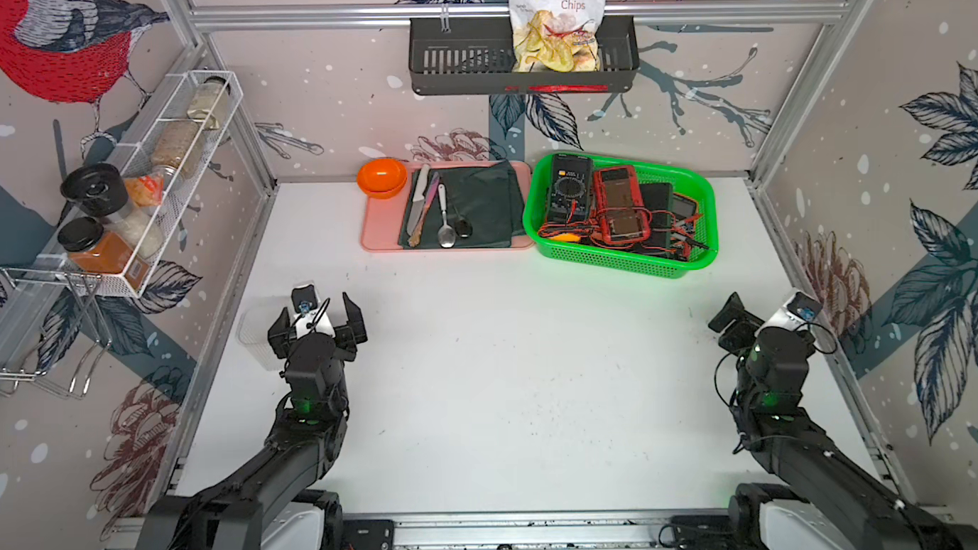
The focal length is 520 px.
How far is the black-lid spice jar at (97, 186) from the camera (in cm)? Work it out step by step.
Actual size ≈ 7.8 cm
Endpoints: (72, 168), (122, 205)
Size in the image = √((122 - 72)² + (205 - 168)²) = 62 px
Depth = focal length × actual size / size in the image = 520 × 7.8 / 62 = 65.4 cm
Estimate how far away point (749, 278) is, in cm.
106.1
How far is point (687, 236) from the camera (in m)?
1.02
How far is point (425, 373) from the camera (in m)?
0.93
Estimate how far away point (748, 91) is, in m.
1.12
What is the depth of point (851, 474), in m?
0.53
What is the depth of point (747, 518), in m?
0.67
